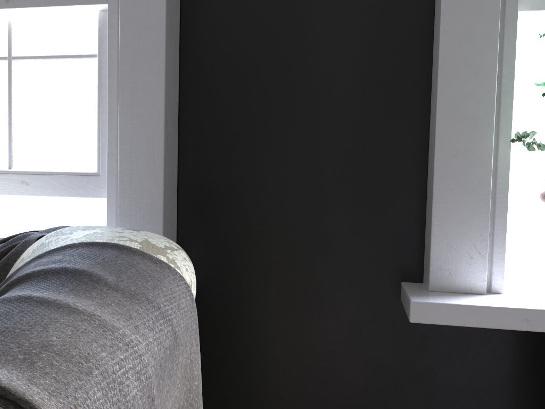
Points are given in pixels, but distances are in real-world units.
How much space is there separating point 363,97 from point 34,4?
1287 millimetres

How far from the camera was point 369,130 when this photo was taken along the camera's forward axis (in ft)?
5.58

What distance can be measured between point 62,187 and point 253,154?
2.53 ft

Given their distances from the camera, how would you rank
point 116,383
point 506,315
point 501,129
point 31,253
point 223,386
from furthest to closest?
1. point 223,386
2. point 501,129
3. point 506,315
4. point 31,253
5. point 116,383

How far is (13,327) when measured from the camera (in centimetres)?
57

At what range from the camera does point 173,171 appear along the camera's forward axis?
179cm

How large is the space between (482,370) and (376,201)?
71 centimetres

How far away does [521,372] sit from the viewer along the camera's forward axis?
5.41ft

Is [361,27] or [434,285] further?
[361,27]

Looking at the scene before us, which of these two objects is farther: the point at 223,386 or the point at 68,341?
the point at 223,386

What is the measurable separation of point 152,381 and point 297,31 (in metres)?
1.45

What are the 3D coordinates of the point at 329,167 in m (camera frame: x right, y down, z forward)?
(0.21, -0.17, 1.73)

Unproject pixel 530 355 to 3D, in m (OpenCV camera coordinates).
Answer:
(0.90, 0.49, 1.64)

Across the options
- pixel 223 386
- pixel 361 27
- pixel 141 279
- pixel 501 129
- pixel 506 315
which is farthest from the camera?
pixel 223 386

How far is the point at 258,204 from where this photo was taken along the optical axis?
179cm

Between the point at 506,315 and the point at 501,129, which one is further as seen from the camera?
the point at 501,129

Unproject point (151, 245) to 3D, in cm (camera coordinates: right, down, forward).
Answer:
(-24, 6, 92)

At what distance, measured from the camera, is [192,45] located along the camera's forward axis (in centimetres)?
180

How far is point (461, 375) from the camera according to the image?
66.4 inches

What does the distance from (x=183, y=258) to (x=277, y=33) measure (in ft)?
3.66

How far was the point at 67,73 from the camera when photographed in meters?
1.87

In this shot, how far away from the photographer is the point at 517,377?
1.65 meters

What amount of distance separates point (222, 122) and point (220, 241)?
45 cm
